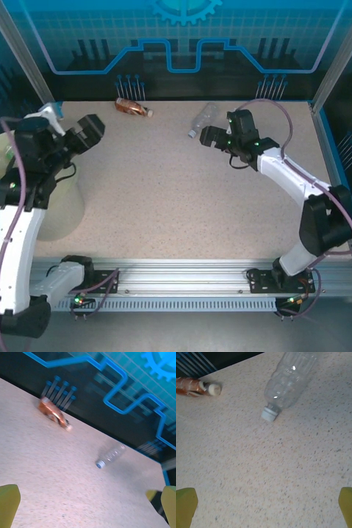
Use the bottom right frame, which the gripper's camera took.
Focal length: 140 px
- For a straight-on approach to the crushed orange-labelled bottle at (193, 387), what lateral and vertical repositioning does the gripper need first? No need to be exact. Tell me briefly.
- You'd go 21 cm to the left and 3 cm up.
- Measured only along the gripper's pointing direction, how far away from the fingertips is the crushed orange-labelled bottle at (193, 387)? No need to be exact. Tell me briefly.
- Roughly 37 cm ahead of the tips.
